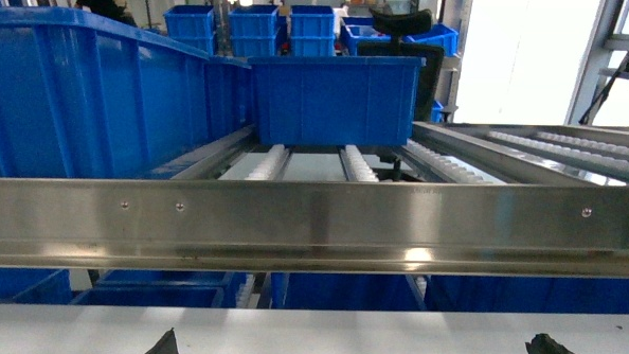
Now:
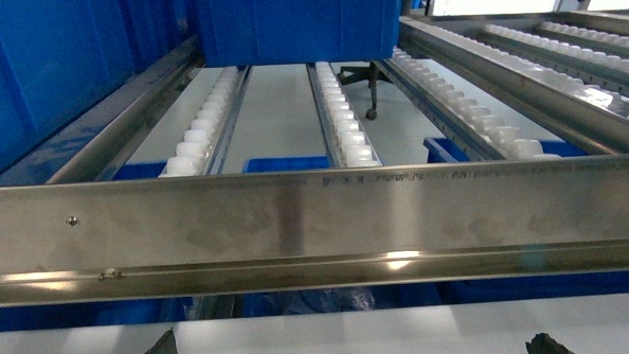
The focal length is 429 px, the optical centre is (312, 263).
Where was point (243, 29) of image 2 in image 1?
[291, 118]
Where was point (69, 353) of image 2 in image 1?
[145, 320]
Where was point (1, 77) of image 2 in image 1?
[137, 126]
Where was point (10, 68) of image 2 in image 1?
[142, 121]
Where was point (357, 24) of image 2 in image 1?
[380, 119]
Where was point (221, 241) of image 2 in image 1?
[275, 227]
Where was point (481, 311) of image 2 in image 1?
[466, 317]
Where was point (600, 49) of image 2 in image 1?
[584, 151]
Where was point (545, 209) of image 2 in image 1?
[500, 219]
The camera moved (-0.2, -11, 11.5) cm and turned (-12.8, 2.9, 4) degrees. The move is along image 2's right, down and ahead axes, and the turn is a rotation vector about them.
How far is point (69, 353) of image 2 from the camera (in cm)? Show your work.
Match in image 1: (145, 320)
Lens distortion: small
Corrected for the turn = (145, 320) rotated by (12.8, -2.9, -4) degrees = (122, 236)
Disparity in y = 236 - 353 = -117 px
Pixels from centre = 236 - 263 = -27 px
Depth = (focal length × move down - pixels from centre × move ahead) / disparity = (429 × (-11) - (-27) × 11.5) / (-117) = (-4719 - (-310.5)) / (-117) = -4408.5 / (-117) = 37.7 cm
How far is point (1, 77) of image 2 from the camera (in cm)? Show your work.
Match in image 1: (137, 126)
Lens distortion: small
Corrected for the turn = (137, 126) rotated by (12.8, -2.9, -4) degrees = (77, 21)
Disparity in x = 77 - 1 = 76 px
Pixels from centre = 77 - 312 = -235 px
Depth = (focal length × move right - pixels from centre × move ahead) / disparity = (429 × (-0.2) - (-235) × 11.5) / 76 = (-85.8 - (-2702.5)) / 76 = 2616.7 / 76 = 34.4 cm
